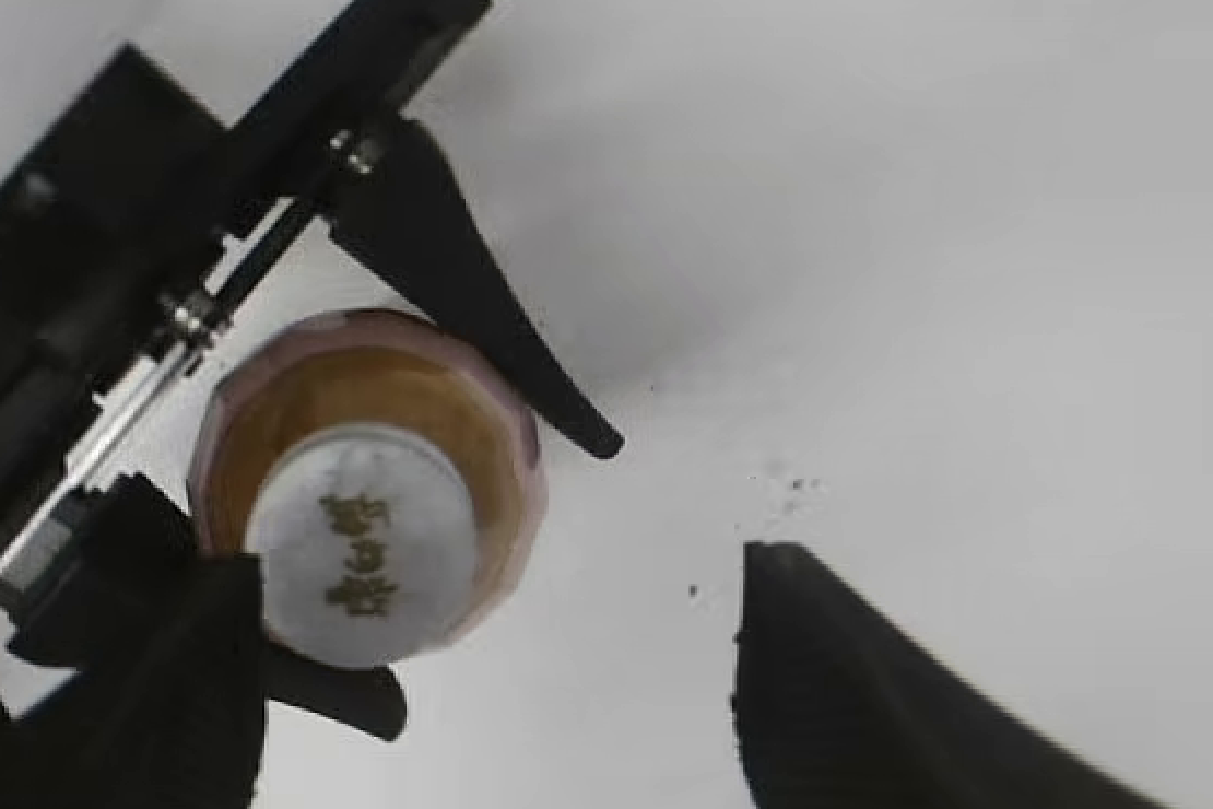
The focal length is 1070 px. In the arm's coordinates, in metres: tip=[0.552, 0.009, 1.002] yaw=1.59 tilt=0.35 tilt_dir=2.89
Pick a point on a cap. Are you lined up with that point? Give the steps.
Cap: pixel (366, 547)
Spot straight below the gripper: (474, 541)
Error right in the picture ~ -0.016 m
Error up in the picture ~ 0.008 m
Picture right, in the arm's axes = (cos(yaw), sin(yaw)) = (cos(1.59), sin(1.59)) = (-0.019, 1.000)
Picture up, in the arm's axes = (-sin(yaw), cos(yaw)) = (-1.000, -0.019)
Move = error right * picture right + error up * picture up = -0.016 * (-0.019, 1.000) + 0.008 * (-1.000, -0.019) = (-0.008, -0.016) m
Goal = tip + move = (0.552, 0.009) + (-0.008, -0.016) = (0.544, -0.007) m
Distance to move = sqrt((-0.008)**2 + (-0.016)**2) = 0.018 m
Lined up (within 0.02 m)? 0.018 < 0.02, so yes
